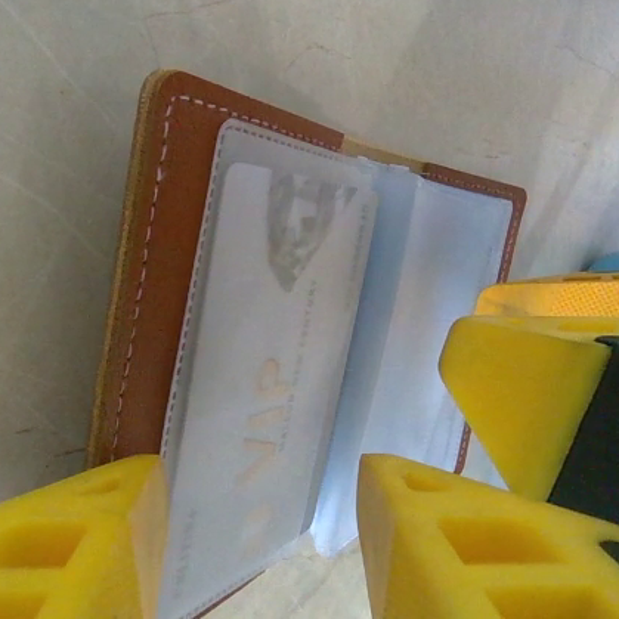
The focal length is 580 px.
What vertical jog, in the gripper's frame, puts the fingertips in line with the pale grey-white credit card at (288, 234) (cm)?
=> up by 3
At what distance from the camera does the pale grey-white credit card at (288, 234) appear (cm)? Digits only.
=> 11
